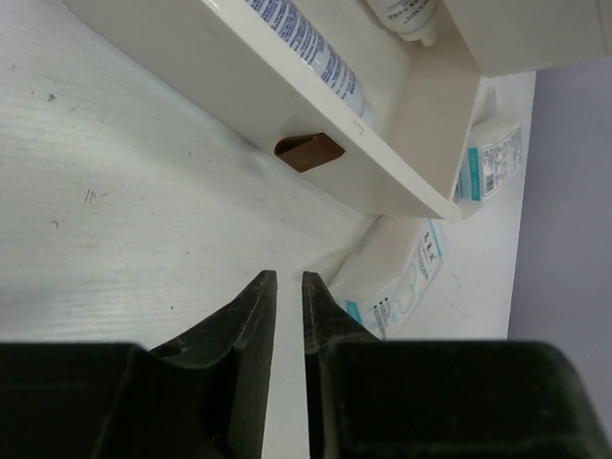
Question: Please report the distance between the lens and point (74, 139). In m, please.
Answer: That's 0.177 m.

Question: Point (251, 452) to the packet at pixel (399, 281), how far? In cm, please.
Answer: Close to 22.6 cm.

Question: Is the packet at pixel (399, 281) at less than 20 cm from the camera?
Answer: nope

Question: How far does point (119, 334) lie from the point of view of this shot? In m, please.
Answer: Around 0.200 m.

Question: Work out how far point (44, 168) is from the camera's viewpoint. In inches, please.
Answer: The camera is 6.7 in from point (44, 168).

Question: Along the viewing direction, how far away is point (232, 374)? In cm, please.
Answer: Its depth is about 6.7 cm.

